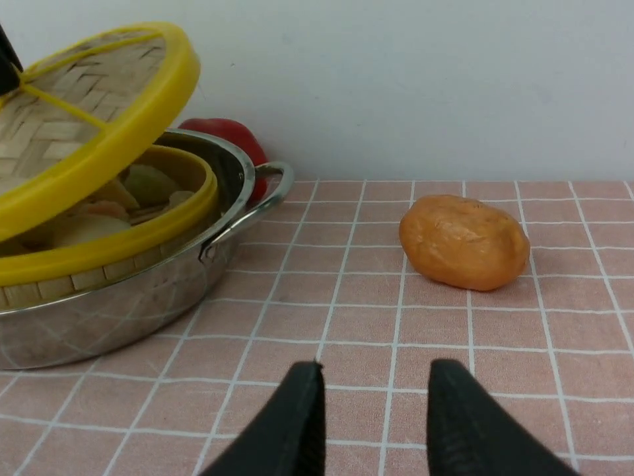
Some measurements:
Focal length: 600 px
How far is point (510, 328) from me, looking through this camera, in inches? 14.0 inches.
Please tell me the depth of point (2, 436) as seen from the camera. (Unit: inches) 12.4 inches.
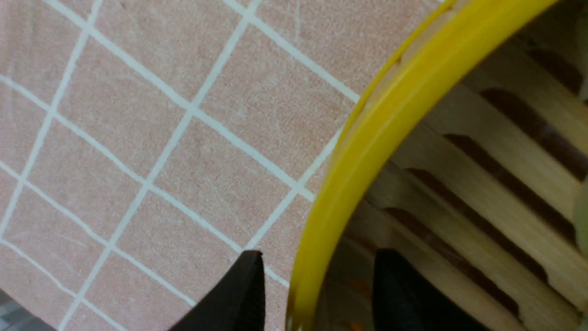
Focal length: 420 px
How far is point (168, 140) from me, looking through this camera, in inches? 5.9 inches.
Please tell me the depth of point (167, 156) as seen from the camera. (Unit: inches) 6.0 inches.
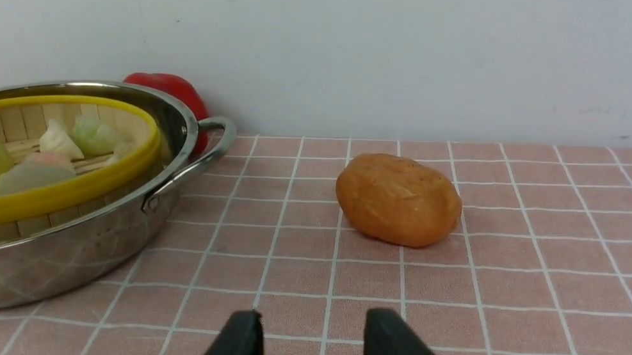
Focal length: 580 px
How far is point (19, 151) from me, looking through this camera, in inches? 17.4 inches.
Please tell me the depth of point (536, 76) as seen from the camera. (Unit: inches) 20.1 inches.
